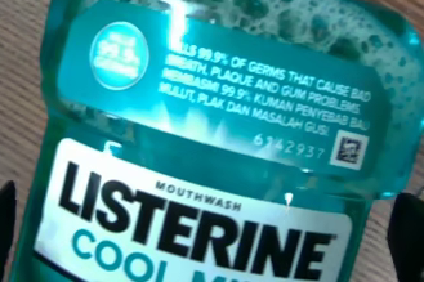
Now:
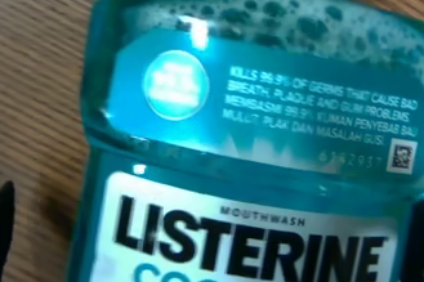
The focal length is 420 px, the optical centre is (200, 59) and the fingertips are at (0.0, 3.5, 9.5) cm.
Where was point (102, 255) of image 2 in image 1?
[47, 217]
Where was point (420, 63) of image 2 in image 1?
[371, 54]
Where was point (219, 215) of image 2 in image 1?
[154, 190]
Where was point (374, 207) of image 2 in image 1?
[317, 201]
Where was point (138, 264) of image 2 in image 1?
[77, 229]
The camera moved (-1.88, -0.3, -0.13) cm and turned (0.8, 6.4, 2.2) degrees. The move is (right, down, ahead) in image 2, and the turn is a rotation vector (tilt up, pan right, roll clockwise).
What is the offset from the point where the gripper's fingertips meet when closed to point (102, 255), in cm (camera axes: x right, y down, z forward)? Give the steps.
Match in image 1: (47, 217)
Lens distortion: small
Without the rotation = (47, 217) rotated by (-0.8, -6.4, -2.2) degrees = (-3, 239)
Disparity in x = -3 - 102 = -105 px
Pixels from centre = -3 - 200 = -203 px
Depth = (focal length · move right - pixels from centre · move ahead) / disparity = (420 · (-1.88) - (-203) · (-0.13)) / (-105) = (-789.6 - 26.39) / (-105) = -815.99 / (-105) = 7.8 cm
Right of the camera = (x - centre x) · depth / focal length = (102 - 200) · 7.8 / 420 = -1.8 cm
Down from the camera = (y - centre y) · depth / focal length = (255 - 59) · 7.8 / 420 = 3.6 cm
From the fingertips = (right, down, depth) - fingertips = (-1.8, 3.6, 7.8) - (0.0, 3.5, 9.5) = (-1.8, 0.1, -1.7) cm
Would closing now pinch that exact spot? yes
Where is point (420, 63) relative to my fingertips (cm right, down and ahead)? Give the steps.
Match in image 1: (371, 54)
Lens distortion: small
Without the rotation = (371, 54) rotated by (-0.8, -6.4, -2.2) degrees = (318, 55)
Disparity in x = 318 - 420 = -102 px
Pixels from centre = 318 - 200 = 118 px
Depth = (focal length · move right - pixels from centre · move ahead) / disparity = (420 · (-1.88) - 118 · (-0.13)) / (-102) = (-789.6 - (-15.34)) / (-102) = -774.26 / (-102) = 7.6 cm
Right of the camera = (x - centre x) · depth / focal length = (420 - 200) · 7.6 / 420 = 4.0 cm
Down from the camera = (y - centre y) · depth / focal length = (63 - 59) · 7.6 / 420 = 0.1 cm
From the fingertips = (right, down, depth) - fingertips = (4.0, 0.1, 7.6) - (0.0, 3.5, 9.5) = (4.0, -3.4, -1.9) cm
Would closing now pinch that exact spot? no
